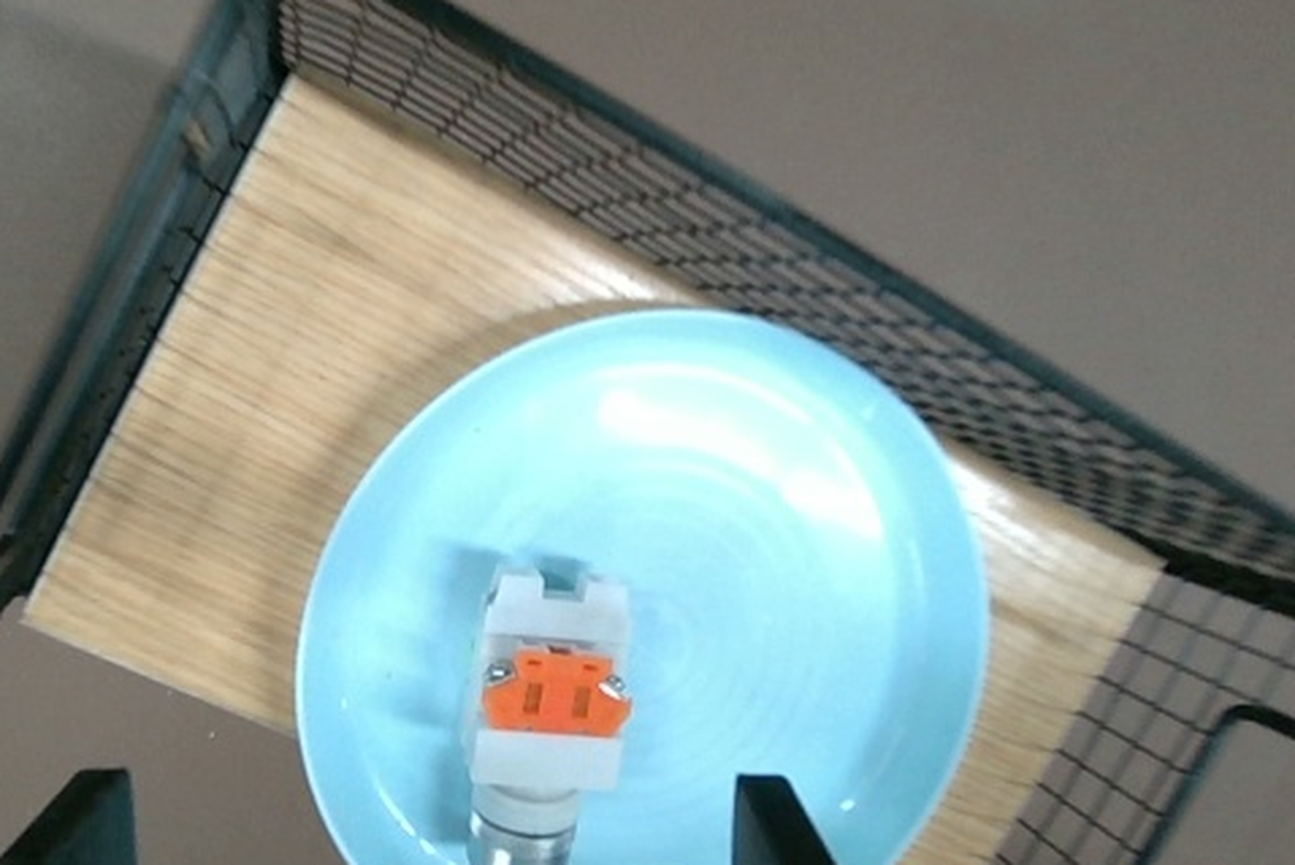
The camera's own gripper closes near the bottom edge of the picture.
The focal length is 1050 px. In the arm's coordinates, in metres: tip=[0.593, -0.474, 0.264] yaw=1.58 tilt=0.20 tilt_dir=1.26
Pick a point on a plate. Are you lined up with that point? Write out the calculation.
Plate: at (765, 562)
Spot straight below the gripper: (380, 624)
Gap right in the image ~ 0.104 m
Gap up in the image ~ 0.008 m
Image right, in the arm's axes = (cos(yaw), sin(yaw)) = (cos(1.58), sin(1.58)) = (-0.009, 1.000)
Image up, in the arm's axes = (-sin(yaw), cos(yaw)) = (-1.000, -0.009)
Move = gap right * image right + gap up * image up = 0.104 * (-0.009, 1.000) + 0.008 * (-1.000, -0.009) = (-0.009, 0.104) m
Target = tip + move = (0.593, -0.474) + (-0.009, 0.104) = (0.584, -0.370) m
Length of the move = sqrt((-0.009)**2 + 0.104**2) = 0.104 m
Lined up (within 0.02 m)? 0.104 >= 0.02, so no
